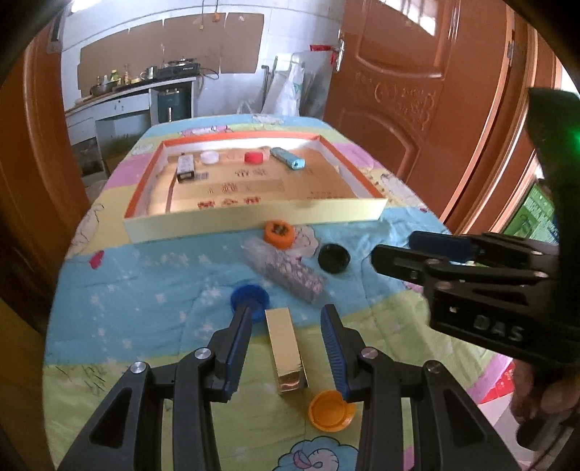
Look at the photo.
[INFO] measured depth of the surface at (368, 428) (cm): 4.4
[INFO] the surface at (150, 146) camera range (cm): 36.9
[INFO] the surface at (204, 123) depth (from camera) (cm): 49.4
